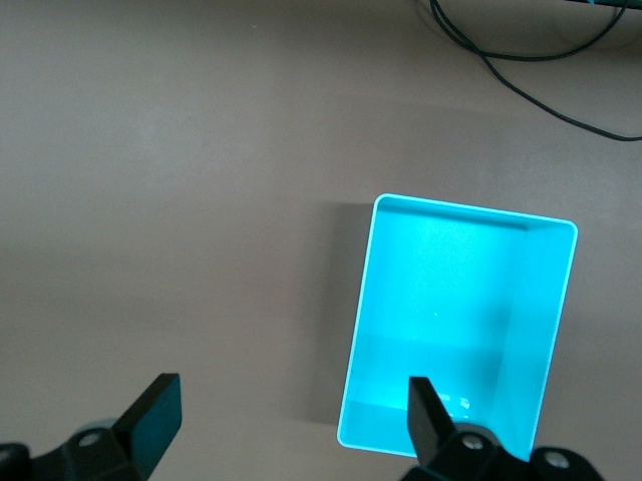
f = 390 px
the spot at (212,200) camera distance (cm)	55.2
viewer distance to the spot at (477,104) (cm)	52.7
the spot at (285,109) distance from viewpoint (cm)	53.7
the spot at (211,412) camera depth (cm)	58.0
the spot at (138,316) distance to camera (cm)	57.1
